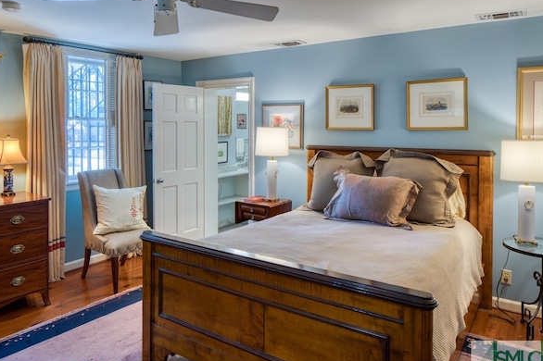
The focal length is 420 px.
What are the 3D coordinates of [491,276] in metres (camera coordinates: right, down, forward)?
(1.76, 0.77, 3.39)

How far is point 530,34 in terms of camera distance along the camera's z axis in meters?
3.18

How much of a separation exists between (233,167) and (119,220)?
9.21 feet

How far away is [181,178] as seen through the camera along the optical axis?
4.85 m

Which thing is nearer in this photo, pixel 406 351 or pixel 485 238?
pixel 406 351

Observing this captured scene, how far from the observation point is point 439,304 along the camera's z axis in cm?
195

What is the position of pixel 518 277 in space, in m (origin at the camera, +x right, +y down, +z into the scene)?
(1.96, 0.77, 3.35)

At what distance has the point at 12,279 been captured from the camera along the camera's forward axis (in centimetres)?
323

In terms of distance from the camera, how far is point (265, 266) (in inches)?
74.8

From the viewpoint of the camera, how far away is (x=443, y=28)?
3513mm

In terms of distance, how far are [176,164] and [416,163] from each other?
8.71ft

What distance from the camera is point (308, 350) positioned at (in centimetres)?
180

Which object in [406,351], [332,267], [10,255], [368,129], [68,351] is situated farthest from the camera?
[368,129]

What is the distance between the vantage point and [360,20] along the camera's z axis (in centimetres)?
333

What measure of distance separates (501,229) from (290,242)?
189 centimetres

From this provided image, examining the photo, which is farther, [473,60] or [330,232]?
[473,60]

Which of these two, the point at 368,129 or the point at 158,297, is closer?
the point at 158,297

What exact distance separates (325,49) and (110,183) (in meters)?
2.47

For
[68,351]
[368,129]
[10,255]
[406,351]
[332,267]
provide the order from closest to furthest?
[406,351], [332,267], [68,351], [10,255], [368,129]

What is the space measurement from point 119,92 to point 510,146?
3741 mm

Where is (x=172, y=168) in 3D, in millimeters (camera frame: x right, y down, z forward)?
(-1107, -129, 4742)

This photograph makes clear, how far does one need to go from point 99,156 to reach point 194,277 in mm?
2905

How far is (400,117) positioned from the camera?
3.80 meters
